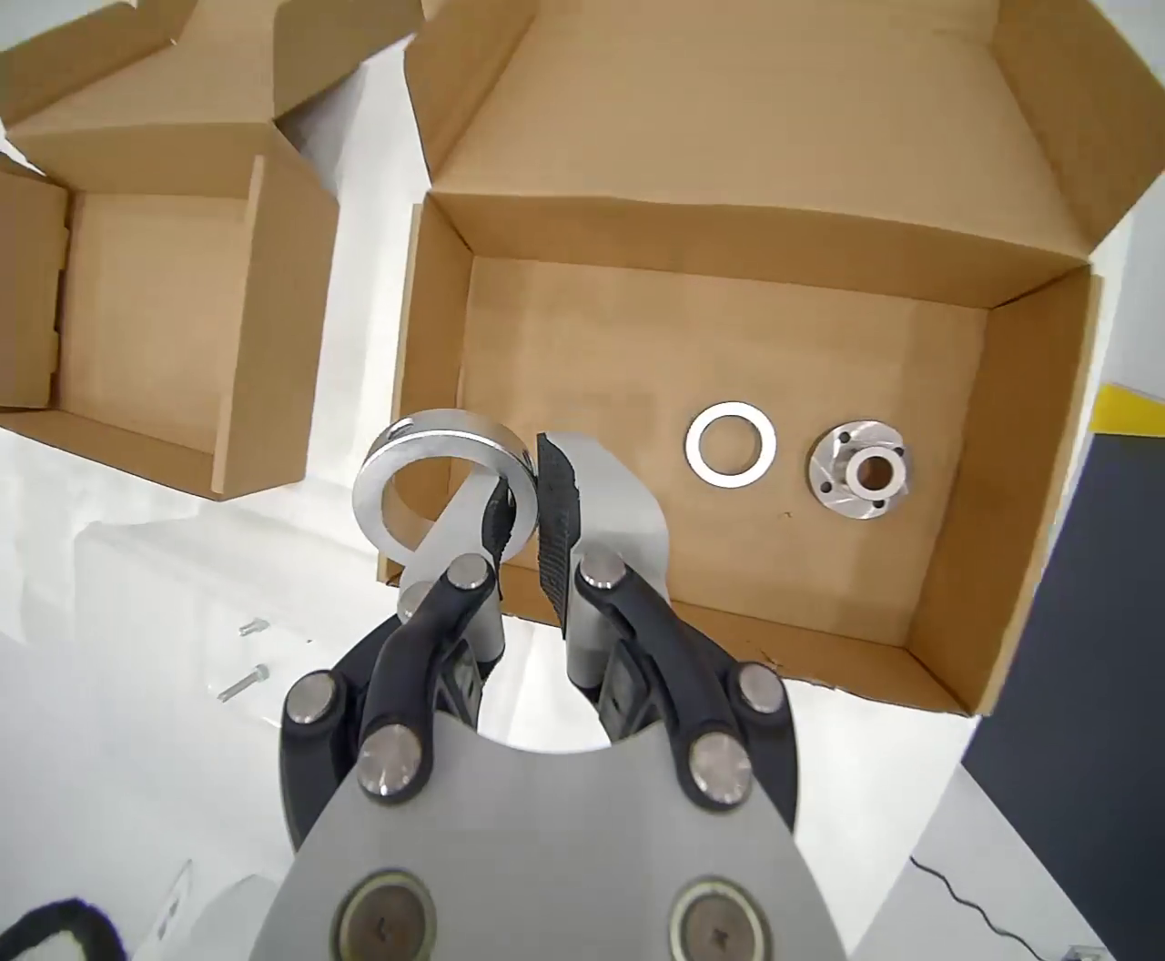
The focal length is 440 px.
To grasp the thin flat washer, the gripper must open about 5.3 centimetres.
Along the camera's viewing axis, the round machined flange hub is 24.6 centimetres out.
